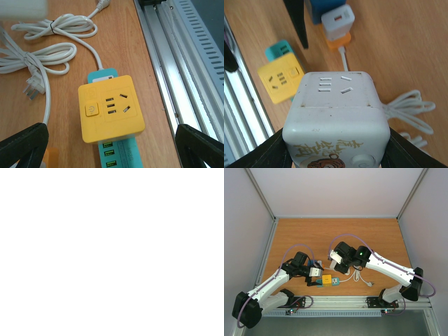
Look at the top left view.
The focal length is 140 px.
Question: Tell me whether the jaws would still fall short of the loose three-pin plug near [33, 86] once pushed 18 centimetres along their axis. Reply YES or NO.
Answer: NO

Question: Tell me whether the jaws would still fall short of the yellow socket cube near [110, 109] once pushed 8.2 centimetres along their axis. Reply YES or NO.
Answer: NO

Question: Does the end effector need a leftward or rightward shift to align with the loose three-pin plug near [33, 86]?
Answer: That's left.

